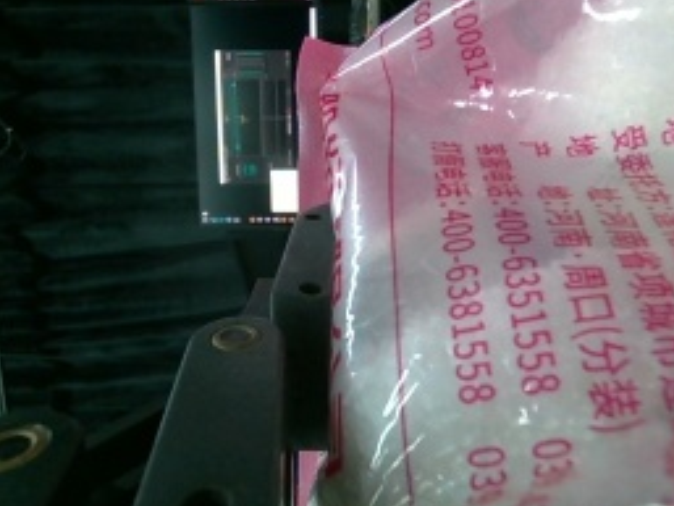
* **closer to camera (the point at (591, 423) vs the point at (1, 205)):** the point at (591, 423)
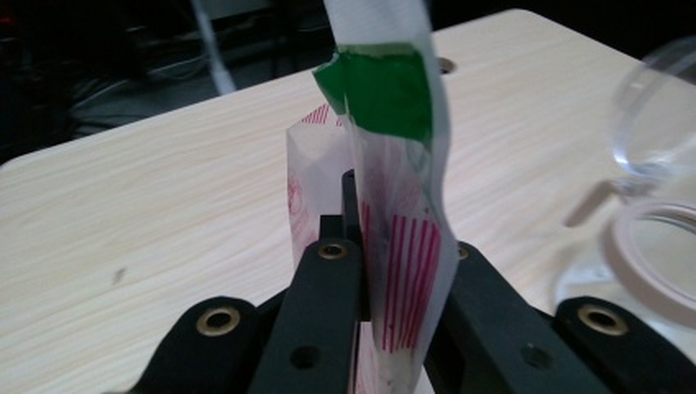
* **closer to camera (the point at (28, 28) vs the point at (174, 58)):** the point at (28, 28)
